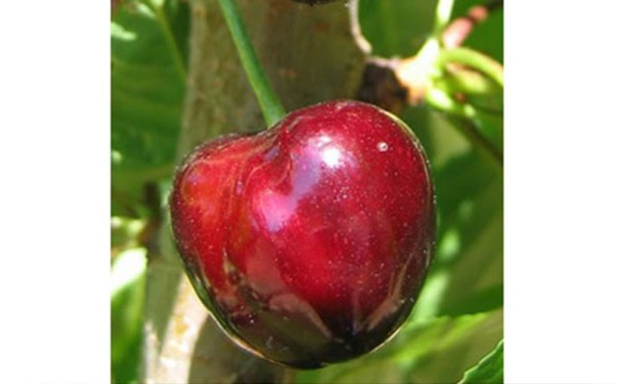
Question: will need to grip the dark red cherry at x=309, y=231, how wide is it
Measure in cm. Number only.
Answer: 2.6

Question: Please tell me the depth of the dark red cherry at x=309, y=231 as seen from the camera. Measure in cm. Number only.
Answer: 25.3

